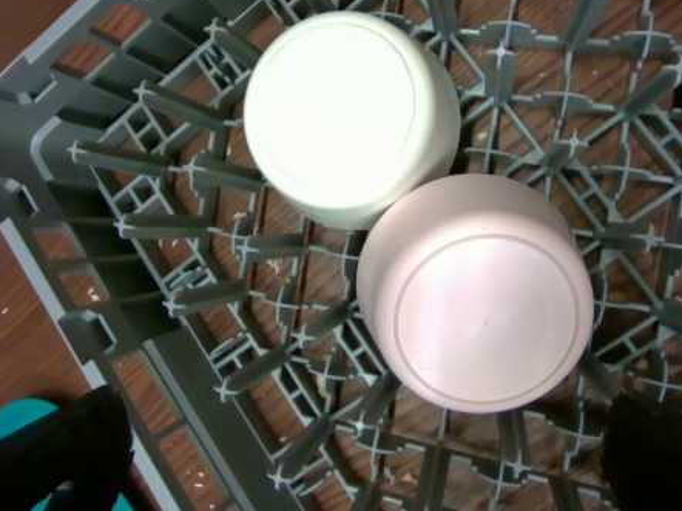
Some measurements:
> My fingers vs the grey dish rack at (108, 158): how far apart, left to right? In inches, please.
6.1 inches to the left
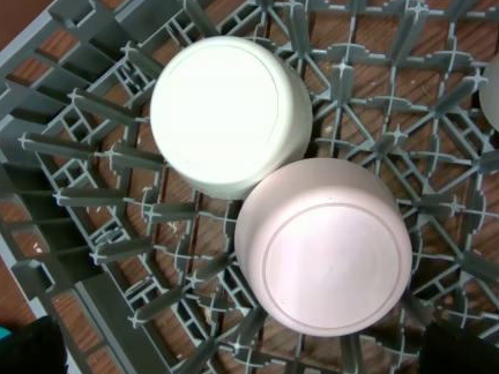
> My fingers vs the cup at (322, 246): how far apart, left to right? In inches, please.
1.8 inches to the right
